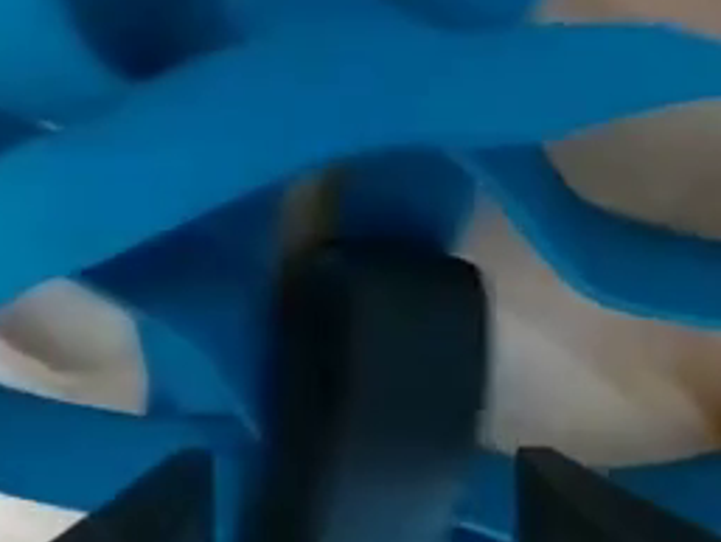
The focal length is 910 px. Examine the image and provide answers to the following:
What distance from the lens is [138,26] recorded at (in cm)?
9.4

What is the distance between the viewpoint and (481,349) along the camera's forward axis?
0.351 feet

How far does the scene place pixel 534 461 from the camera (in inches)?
4.20

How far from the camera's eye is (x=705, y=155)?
0.375 ft

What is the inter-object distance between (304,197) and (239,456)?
35mm

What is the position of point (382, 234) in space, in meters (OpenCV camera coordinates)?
(0.003, -0.004, 0.113)

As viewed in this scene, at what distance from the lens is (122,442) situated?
0.419ft

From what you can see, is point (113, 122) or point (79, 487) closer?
point (113, 122)

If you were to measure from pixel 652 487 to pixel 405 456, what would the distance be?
0.177ft

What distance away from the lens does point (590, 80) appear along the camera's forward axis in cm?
9.7

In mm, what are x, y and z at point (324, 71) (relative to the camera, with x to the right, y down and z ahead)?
(-4, -20, 93)

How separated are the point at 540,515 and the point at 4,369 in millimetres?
83

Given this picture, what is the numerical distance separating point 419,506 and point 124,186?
5.2cm

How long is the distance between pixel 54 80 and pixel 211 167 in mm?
18

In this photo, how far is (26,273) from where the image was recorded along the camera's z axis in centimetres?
9.1

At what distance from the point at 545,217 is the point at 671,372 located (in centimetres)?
4.4

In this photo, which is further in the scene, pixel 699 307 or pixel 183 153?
pixel 699 307

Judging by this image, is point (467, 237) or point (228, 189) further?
point (467, 237)

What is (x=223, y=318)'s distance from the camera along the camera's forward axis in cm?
10.7

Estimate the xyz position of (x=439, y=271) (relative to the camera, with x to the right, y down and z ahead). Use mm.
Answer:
(9, 0, 108)

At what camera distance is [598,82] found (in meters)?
0.097
